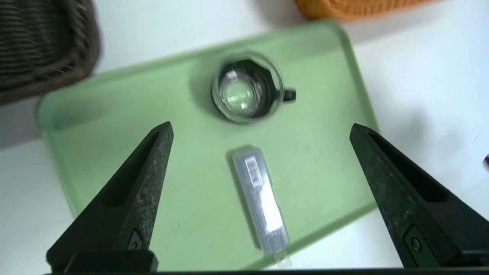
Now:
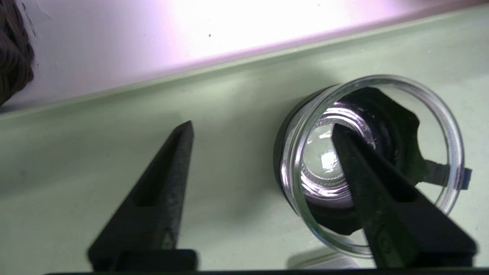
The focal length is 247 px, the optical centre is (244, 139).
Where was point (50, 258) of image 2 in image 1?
[98, 158]
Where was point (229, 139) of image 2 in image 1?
[189, 91]
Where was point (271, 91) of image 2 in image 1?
[208, 67]
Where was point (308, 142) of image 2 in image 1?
[227, 90]
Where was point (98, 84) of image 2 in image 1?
[121, 67]
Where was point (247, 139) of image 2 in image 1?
[198, 91]
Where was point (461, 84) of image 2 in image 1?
[300, 61]
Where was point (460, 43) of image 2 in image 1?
[296, 43]
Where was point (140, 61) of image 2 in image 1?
[141, 56]
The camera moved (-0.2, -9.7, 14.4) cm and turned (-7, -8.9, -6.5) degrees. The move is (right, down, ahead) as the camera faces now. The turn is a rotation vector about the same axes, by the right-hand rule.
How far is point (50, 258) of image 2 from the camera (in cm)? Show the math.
In image 1: (98, 158)
Lens distortion: small
With the camera's turn undone = (98, 158) rotated by (7, 8.9, 6.5) degrees = (146, 114)
Shift in y = 114 - 258 = -144 px
Pixels from centre = 114 - 139 = -25 px
Depth = (focal length * move down - pixels from centre * move ahead) / shift = (247 * (-9.7) - (-25) * 14.4) / (-144) = (-2395.9 - (-360)) / (-144) = -2035.9 / (-144) = 14.1 cm
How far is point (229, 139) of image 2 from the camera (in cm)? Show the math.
In image 1: (189, 91)
Lens distortion: small
With the camera's turn undone = (189, 91) rotated by (7, 8.9, 6.5) degrees = (235, 56)
Shift in y = 56 - 139 = -83 px
Pixels from centre = 56 - 139 = -83 px
Depth = (focal length * move down - pixels from centre * move ahead) / shift = (247 * (-9.7) - (-83) * 14.4) / (-83) = (-2395.9 - (-1195.2)) / (-83) = -1200.7 / (-83) = 14.5 cm
